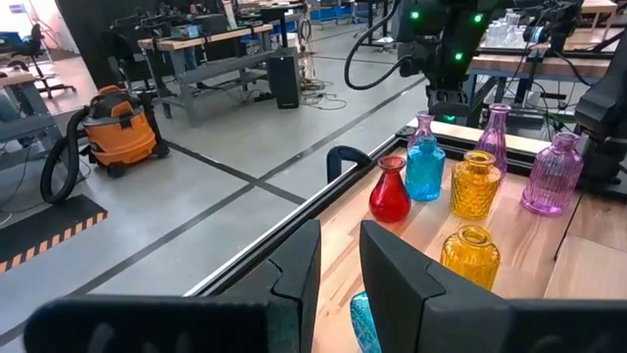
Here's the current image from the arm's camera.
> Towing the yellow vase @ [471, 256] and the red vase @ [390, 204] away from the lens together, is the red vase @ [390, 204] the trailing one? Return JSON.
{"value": "no"}
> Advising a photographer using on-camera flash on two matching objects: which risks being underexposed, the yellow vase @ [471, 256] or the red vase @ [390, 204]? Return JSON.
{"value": "the red vase"}
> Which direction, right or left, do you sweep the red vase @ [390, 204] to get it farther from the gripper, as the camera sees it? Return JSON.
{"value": "right"}
